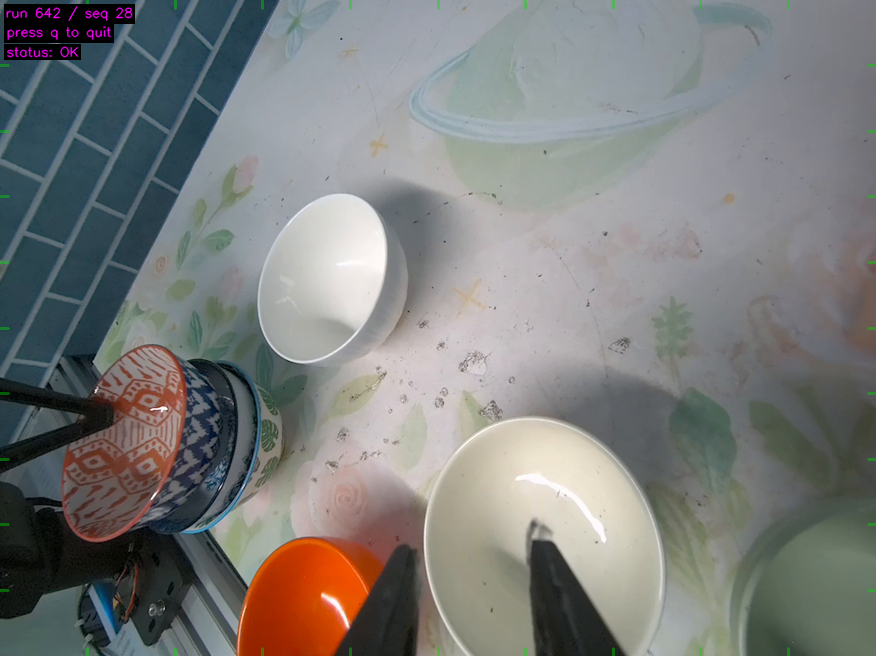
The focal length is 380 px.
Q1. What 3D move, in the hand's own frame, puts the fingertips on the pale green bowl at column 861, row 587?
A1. right: 187 millimeters, down: 87 millimeters, forward: 49 millimeters

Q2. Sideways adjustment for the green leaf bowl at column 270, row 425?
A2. left: 152 millimeters

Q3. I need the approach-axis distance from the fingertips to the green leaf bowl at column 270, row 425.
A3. roughly 172 millimeters

